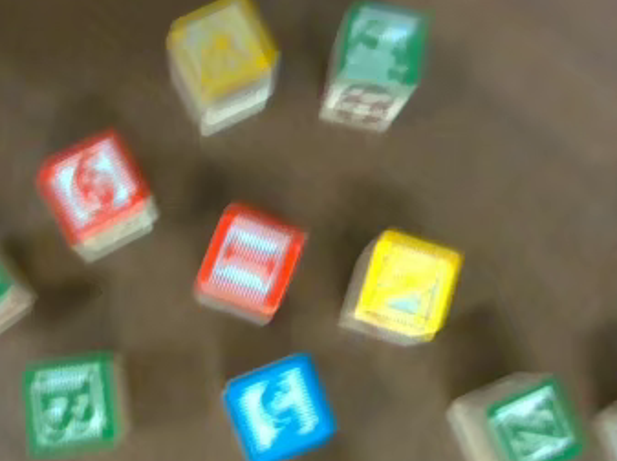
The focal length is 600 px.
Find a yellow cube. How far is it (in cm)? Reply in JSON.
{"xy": [220, 48], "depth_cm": 21.7}
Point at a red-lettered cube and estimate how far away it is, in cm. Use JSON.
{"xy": [96, 191], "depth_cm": 20.9}
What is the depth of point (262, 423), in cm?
20.5
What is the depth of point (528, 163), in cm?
25.3
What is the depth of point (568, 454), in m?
0.211
